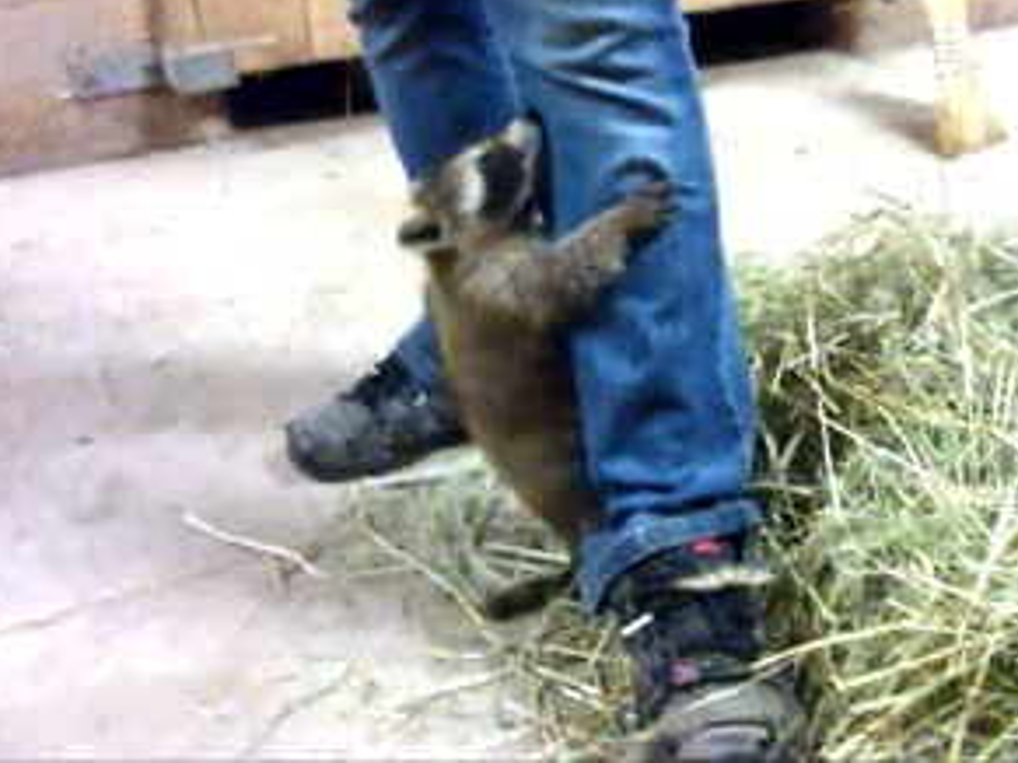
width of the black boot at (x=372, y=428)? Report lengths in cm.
Just about 11.6 cm.
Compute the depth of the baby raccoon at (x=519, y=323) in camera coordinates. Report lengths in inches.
Around 115.9 in.
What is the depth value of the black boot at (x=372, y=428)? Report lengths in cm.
344.0 cm or so.
